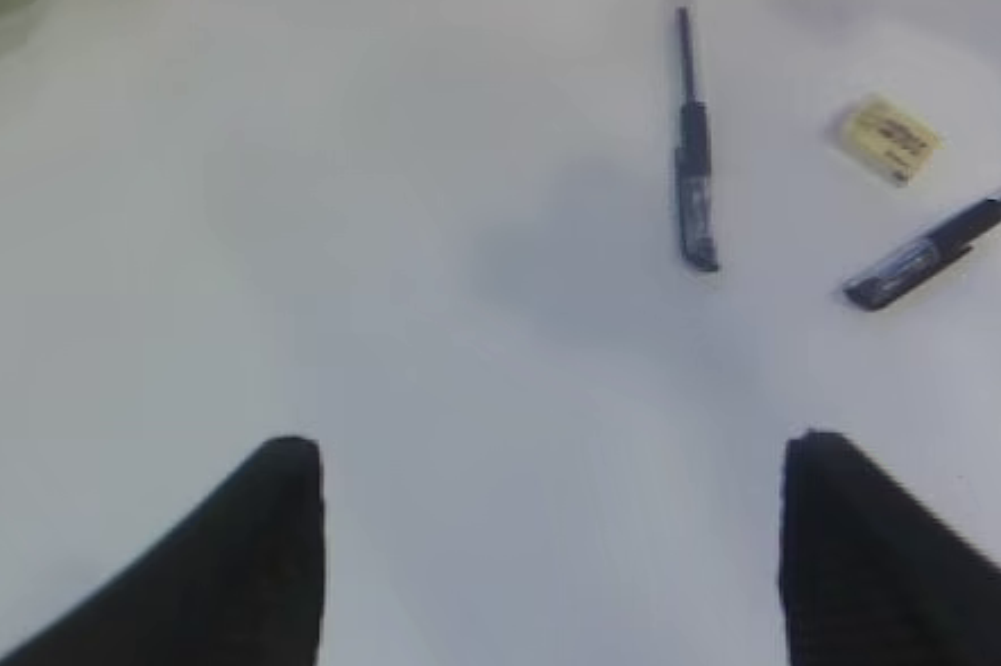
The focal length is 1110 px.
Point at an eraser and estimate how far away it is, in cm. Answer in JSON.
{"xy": [893, 143], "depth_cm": 41.8}
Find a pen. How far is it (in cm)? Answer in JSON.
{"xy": [920, 259], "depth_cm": 40.2}
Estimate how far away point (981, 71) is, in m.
0.45
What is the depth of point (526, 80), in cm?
43.5
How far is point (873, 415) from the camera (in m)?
0.38
